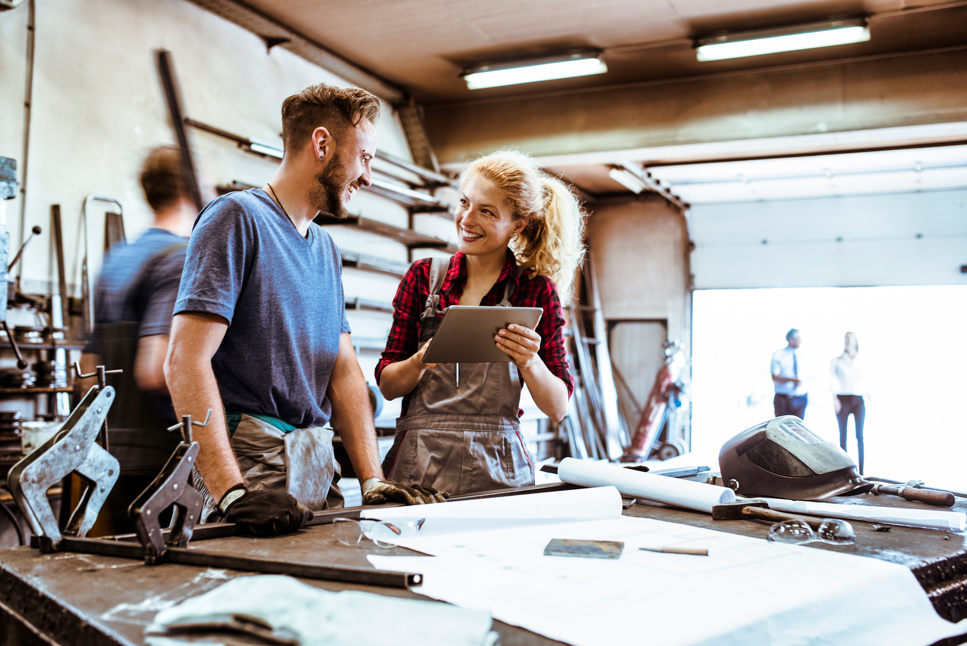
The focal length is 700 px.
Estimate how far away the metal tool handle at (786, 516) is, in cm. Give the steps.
Endpoints: (741, 510), (819, 524)
True size ≈ 15.9 cm
Apparent size = √((819 − 741)² + (524 − 510)²) = 79 px
Distance = focal length × true size / apparent size = 700 × 15.9 / 79 = 140.9 cm
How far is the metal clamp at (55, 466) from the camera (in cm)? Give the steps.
Endpoints: (114, 388), (11, 493)
True size ≈ 22.3 cm
Apparent size = √((114 − 11)² + (493 − 388)²) = 147 px
Distance = focal length × true size / apparent size = 700 × 22.3 / 147 = 106.2 cm
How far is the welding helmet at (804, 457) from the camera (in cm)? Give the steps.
Endpoints: (725, 485), (872, 485)
True size ≈ 35.2 cm
Apparent size = 872 − 725 = 147 px
Distance = focal length × true size / apparent size = 700 × 35.2 / 147 = 167.6 cm
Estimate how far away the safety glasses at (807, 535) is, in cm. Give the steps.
Endpoints: (767, 534), (854, 534)
True size ≈ 15.7 cm
Apparent size = 854 − 767 = 87 px
Distance = focal length × true size / apparent size = 700 × 15.7 / 87 = 126.3 cm
